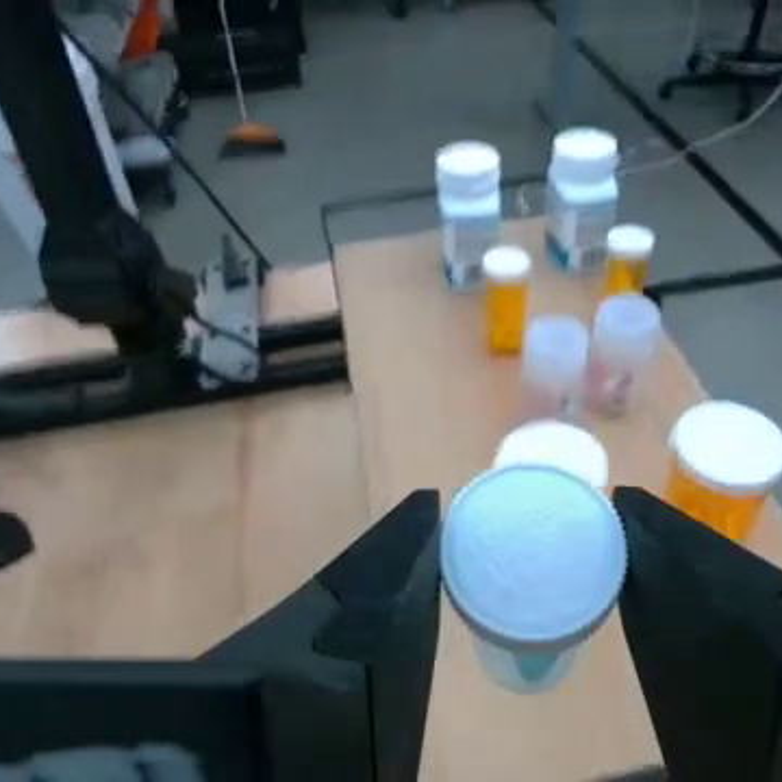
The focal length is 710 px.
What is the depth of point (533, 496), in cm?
10.1
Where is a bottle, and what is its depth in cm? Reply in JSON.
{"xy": [468, 159], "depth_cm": 42.8}
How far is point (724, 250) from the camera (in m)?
2.180
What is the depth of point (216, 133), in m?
2.981
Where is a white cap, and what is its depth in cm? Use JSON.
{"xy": [728, 444], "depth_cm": 28.2}
